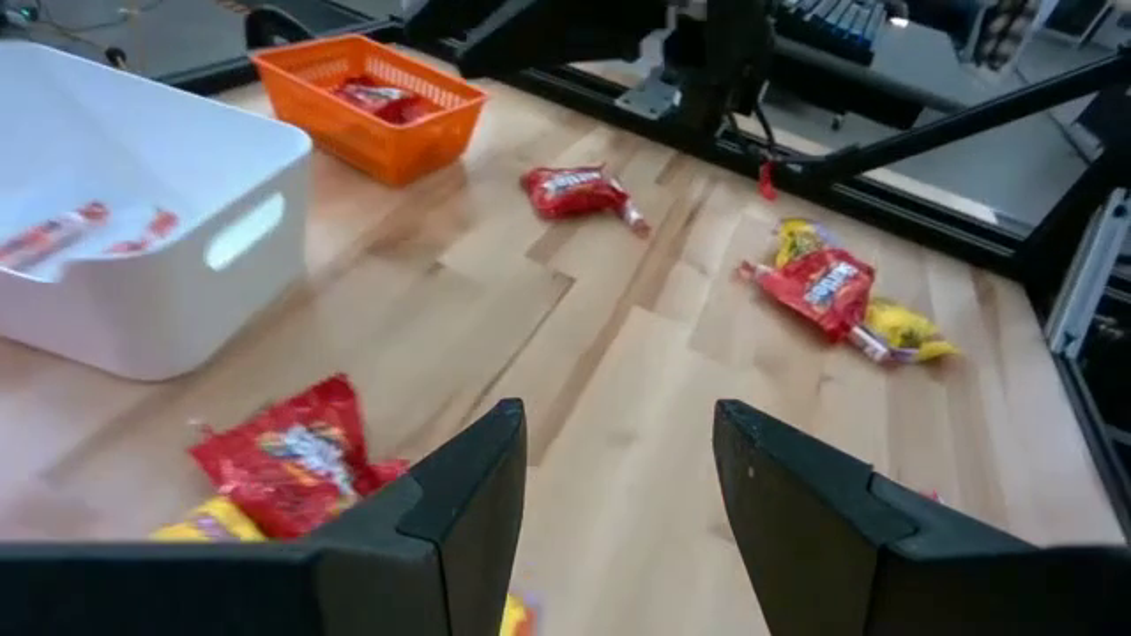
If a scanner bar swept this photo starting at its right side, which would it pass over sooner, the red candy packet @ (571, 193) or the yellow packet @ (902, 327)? the yellow packet
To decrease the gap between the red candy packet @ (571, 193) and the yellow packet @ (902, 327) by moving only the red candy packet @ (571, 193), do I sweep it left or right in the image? right
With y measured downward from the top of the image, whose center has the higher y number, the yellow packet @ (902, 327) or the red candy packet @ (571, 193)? the yellow packet
